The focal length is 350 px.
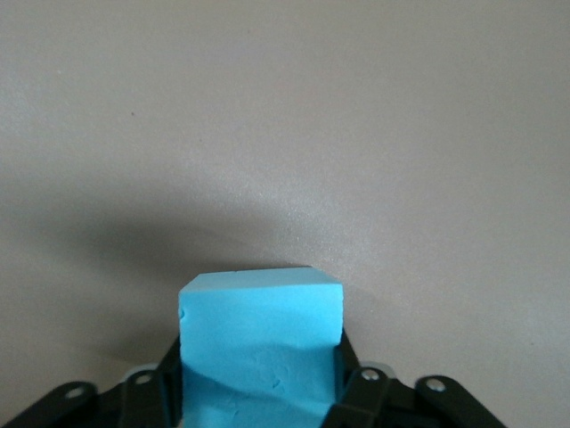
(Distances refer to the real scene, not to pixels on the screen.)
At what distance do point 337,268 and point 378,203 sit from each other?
0.043 metres

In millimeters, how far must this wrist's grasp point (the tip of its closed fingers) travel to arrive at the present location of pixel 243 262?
41

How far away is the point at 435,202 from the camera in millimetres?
199

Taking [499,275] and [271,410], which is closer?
[271,410]

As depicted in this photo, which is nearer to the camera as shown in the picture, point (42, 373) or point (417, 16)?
point (42, 373)

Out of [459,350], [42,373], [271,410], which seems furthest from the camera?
[459,350]

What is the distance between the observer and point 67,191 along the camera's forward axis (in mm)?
172

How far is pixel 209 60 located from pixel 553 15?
0.214m

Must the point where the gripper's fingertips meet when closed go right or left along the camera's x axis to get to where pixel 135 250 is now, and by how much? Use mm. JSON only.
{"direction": "left", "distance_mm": 66}

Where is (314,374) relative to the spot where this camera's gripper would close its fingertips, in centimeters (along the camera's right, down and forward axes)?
(2.1, 0.1, -3.3)

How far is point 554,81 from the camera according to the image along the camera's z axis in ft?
0.698

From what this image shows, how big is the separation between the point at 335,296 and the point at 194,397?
6.4 cm

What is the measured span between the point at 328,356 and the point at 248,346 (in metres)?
0.031

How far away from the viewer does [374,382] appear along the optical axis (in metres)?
0.108

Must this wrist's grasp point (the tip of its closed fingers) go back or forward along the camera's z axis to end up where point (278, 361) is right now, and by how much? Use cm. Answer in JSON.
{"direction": "back", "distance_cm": 3.4}

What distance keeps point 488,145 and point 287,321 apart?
0.538ft

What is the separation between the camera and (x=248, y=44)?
187mm

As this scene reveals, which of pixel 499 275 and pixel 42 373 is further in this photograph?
pixel 499 275

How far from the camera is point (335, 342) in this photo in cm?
13.3

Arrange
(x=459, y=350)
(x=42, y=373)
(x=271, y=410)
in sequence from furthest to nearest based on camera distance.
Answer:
(x=459, y=350), (x=42, y=373), (x=271, y=410)

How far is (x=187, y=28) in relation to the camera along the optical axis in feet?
0.601

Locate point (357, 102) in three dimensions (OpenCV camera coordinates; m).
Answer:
(0.040, -0.064, 0.195)

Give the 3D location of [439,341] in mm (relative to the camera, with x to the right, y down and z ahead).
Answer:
(87, 72, 196)

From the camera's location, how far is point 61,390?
0.336ft

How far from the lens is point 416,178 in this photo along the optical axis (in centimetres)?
19.8

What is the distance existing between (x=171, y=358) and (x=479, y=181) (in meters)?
0.190

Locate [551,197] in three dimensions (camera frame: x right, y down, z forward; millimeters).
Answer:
(163, -11, 210)
